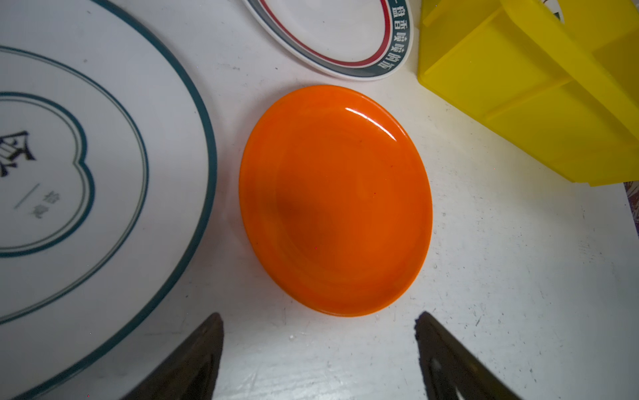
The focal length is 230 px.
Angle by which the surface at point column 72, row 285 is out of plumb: 82 deg
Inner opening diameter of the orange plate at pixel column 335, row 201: 0.139 metres
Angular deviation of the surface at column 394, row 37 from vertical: 67 deg
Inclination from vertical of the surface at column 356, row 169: 87 deg
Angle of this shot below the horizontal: 63 deg
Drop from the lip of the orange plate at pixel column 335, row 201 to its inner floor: 0.011 metres
